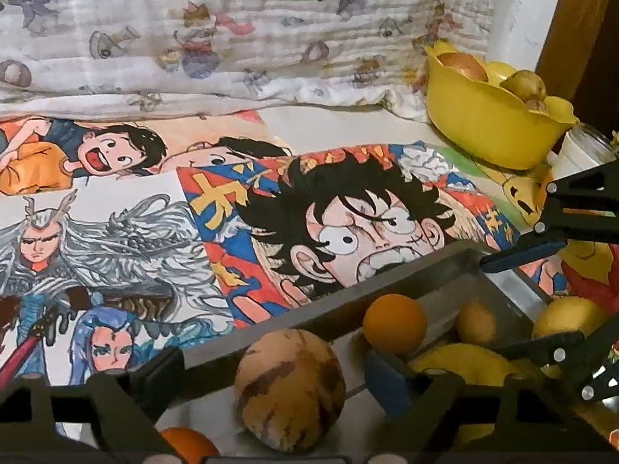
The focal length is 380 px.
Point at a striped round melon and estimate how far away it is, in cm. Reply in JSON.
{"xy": [290, 388], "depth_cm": 14.2}
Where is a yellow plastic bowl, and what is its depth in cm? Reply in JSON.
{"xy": [479, 116], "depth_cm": 34.5}
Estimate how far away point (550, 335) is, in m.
0.166
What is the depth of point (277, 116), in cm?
39.3
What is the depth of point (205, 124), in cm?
35.8
